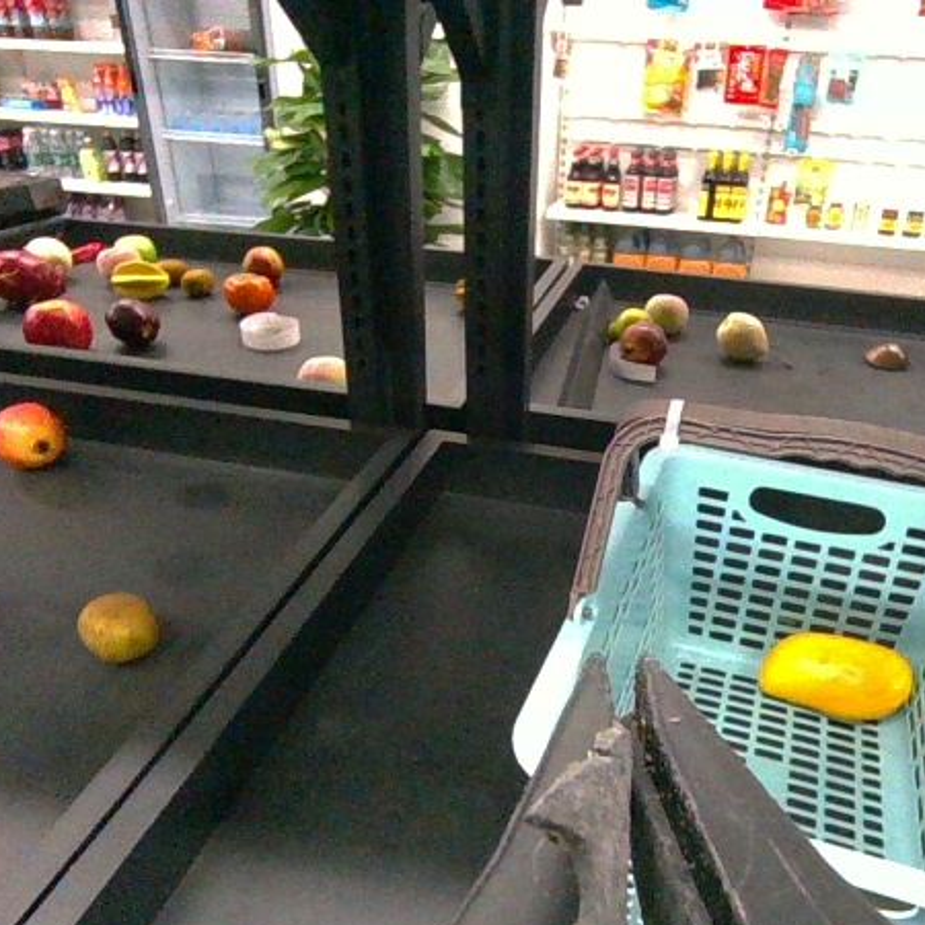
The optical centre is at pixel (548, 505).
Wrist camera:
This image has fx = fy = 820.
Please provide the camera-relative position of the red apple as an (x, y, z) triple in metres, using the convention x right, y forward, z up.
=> (-0.614, 0.961, 0.086)
